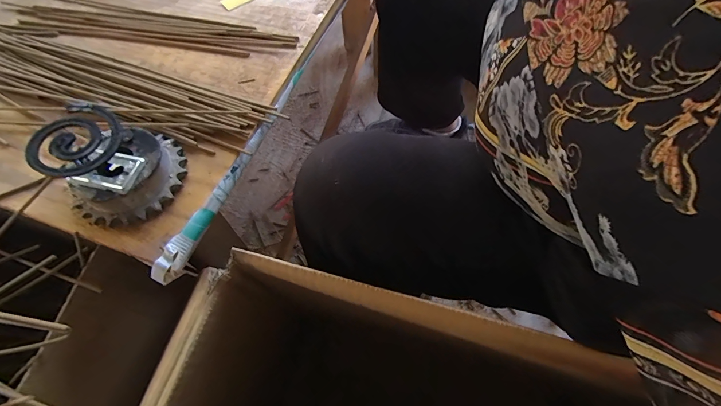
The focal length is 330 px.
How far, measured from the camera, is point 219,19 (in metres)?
0.385

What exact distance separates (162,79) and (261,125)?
0.127 meters

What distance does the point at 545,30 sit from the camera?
0.555 feet

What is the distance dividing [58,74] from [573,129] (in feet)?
1.498

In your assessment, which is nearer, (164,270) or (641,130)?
(641,130)

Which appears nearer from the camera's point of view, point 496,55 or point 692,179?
point 692,179

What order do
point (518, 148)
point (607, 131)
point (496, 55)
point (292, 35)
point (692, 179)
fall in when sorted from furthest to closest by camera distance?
point (292, 35), point (496, 55), point (518, 148), point (607, 131), point (692, 179)

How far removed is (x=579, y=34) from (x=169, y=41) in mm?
391

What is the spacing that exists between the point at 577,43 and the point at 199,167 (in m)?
0.280

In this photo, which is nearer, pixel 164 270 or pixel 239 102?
pixel 164 270

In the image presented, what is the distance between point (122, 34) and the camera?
376mm

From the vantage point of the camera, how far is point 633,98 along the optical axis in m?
0.134

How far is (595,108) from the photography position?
0.477ft

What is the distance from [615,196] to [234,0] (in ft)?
1.436

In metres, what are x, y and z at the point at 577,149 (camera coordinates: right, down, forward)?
(0.097, -0.024, 0.150)

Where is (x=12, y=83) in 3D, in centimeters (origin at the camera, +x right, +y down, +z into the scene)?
(-35.2, -12.1, 33.8)

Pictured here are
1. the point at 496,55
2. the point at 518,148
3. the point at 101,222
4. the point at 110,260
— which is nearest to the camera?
the point at 518,148

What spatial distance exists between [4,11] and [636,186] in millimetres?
634

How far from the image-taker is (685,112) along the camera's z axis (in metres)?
0.119

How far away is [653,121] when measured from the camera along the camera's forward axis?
0.419 ft

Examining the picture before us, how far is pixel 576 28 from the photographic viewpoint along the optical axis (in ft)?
0.519

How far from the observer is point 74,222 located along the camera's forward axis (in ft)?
0.883

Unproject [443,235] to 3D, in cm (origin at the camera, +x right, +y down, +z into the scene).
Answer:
(7.0, 2.7, 28.1)
